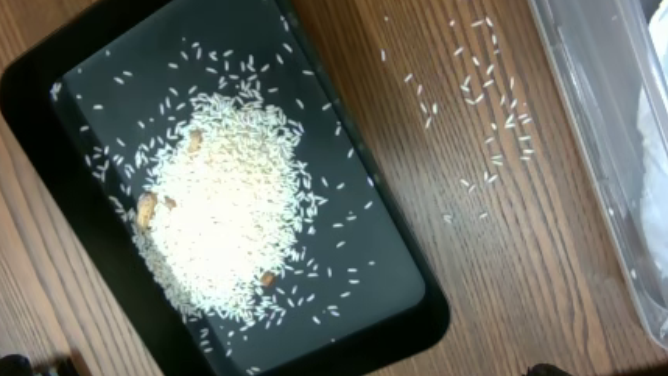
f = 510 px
**Question:** The spot at (x=133, y=197) vs the spot at (x=660, y=17): is the first one nearer the camera? True or false?
**Answer:** false

**Question:** Find the distance between the spot at (x=193, y=191) and the camera.
**Answer:** approx. 33.4 cm

**Question:** what is distance of the spot at (x=450, y=312) to the camera
**Answer:** approx. 34.2 cm

